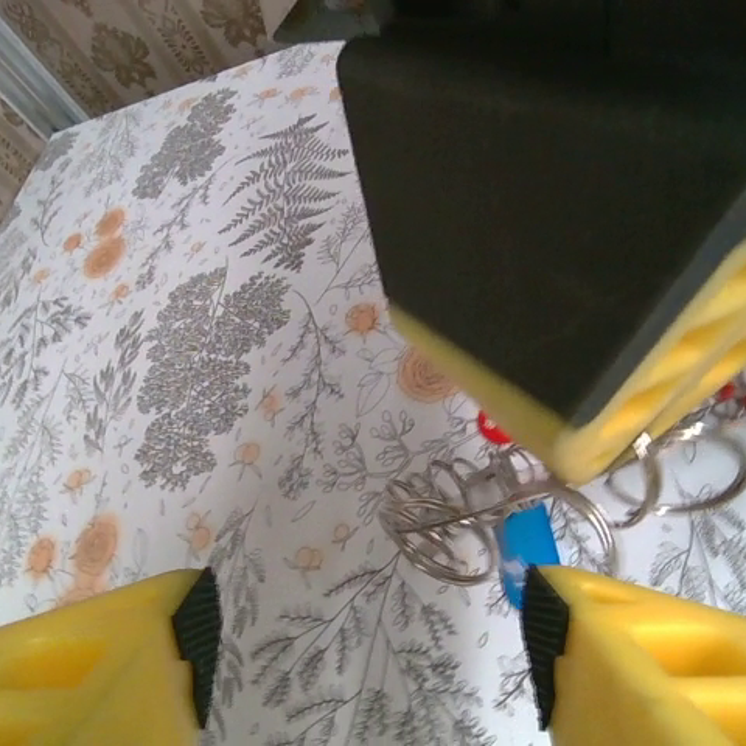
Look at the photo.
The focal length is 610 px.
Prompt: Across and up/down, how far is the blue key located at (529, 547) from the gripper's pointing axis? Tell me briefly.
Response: You'd move 6.1 centimetres right and 8.4 centimetres down.

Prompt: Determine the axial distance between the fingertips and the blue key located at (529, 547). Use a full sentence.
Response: The forward distance from the fingertips along the gripper's axis to the blue key located at (529, 547) is 10.4 centimetres.

